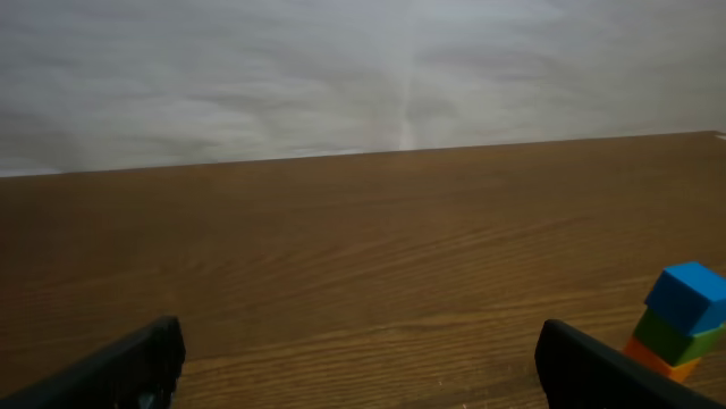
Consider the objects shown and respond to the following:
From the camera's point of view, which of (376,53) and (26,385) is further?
(376,53)

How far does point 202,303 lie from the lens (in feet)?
1.118

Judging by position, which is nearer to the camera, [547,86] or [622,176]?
[622,176]

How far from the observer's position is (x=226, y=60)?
539 millimetres

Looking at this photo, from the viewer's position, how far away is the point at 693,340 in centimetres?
20.6

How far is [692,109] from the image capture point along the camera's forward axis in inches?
32.21

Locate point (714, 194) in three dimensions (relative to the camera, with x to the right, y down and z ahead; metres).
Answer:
(0.566, -0.017, 0.575)

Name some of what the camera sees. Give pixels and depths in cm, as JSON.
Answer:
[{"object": "orange cube", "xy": [657, 360], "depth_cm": 22.3}, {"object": "green cube", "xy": [672, 336], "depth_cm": 21.3}]

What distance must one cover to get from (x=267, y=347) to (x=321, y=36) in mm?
450

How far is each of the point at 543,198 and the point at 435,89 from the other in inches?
10.14

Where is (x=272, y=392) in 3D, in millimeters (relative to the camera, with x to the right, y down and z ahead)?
(-60, 137, 269)

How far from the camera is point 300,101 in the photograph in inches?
23.56

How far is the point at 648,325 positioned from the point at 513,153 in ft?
1.679

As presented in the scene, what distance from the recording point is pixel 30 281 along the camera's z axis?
0.358 metres

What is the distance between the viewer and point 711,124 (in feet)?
2.813

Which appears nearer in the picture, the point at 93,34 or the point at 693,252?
the point at 693,252

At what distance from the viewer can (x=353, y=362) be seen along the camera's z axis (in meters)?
0.292

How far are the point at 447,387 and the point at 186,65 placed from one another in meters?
0.526
